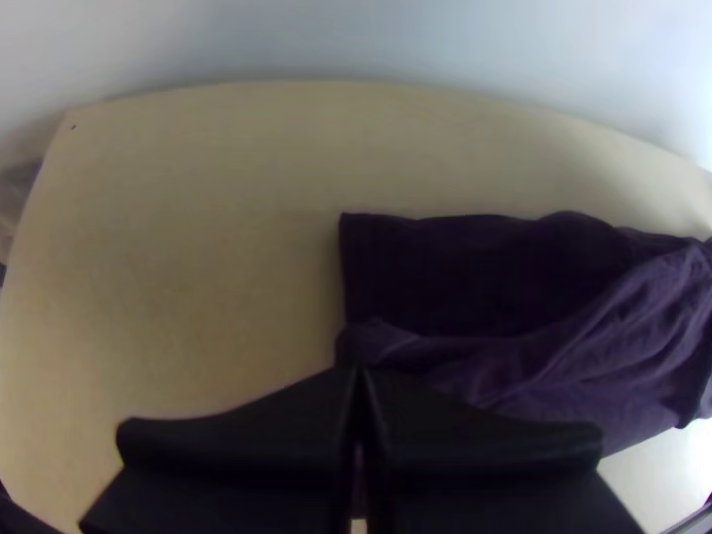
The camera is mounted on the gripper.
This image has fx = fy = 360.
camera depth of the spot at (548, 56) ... 35.1cm.
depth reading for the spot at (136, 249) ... 20.7cm.
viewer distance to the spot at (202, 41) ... 31.6cm.
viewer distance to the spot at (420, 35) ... 33.8cm.
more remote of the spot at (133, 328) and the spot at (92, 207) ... The spot at (92, 207).
